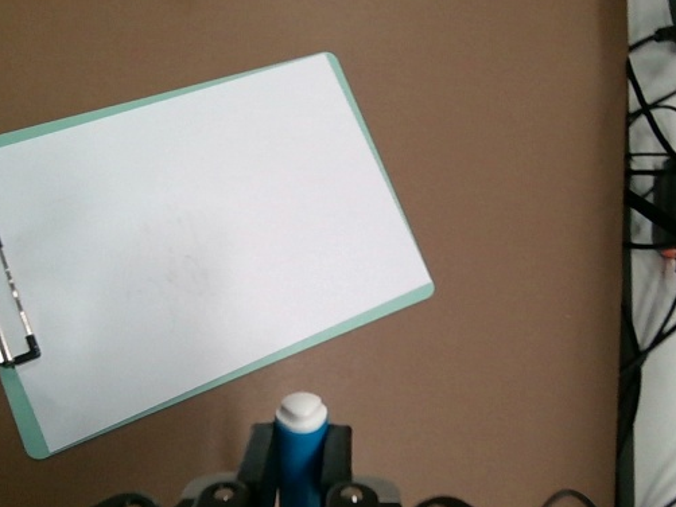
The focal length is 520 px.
Operator: which is nearer, the spot at (x=80, y=265) or the blue marker at (x=298, y=484)
Robot: the blue marker at (x=298, y=484)
Operator: which is nearer, the spot at (x=214, y=160) or the spot at (x=81, y=402)
Robot: the spot at (x=81, y=402)
Operator: which is nearer, the clipboard at (x=175, y=254) or the spot at (x=317, y=465)
Robot: the spot at (x=317, y=465)
Operator: which is nearer, the spot at (x=113, y=113) or the spot at (x=299, y=401)
Robot: the spot at (x=299, y=401)
Operator: If you measured straight from the clipboard at (x=175, y=254) to the blue marker at (x=298, y=484) with a ruler, what would you get in cm?
Robot: approx. 25.8 cm
Operator: Report the depth value at the spot at (x=617, y=504). [cm]
Robot: approx. 42.0 cm
